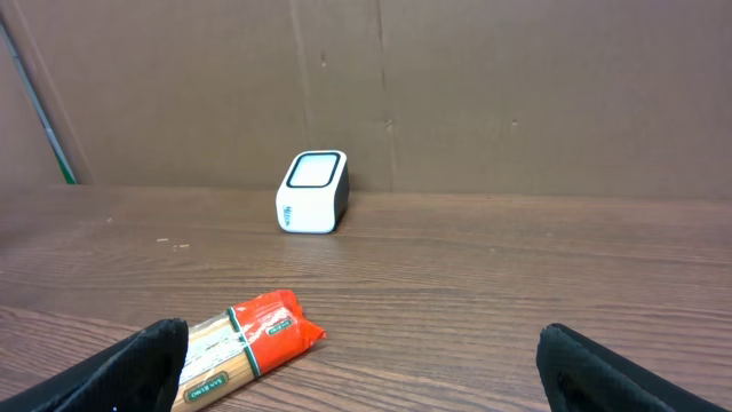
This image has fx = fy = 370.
> If a depth image from this camera shows near things brighter, would the white barcode scanner appear brighter than the small orange packet at (260,333)?
no
> Treating the picture as a map oriented with south at the top, which is further south: the white barcode scanner or the small orange packet at (260,333)?
the white barcode scanner
> If you spun the picture half a turn, which of the small orange packet at (260,333) or the white barcode scanner would sit higher in the frame?
the small orange packet
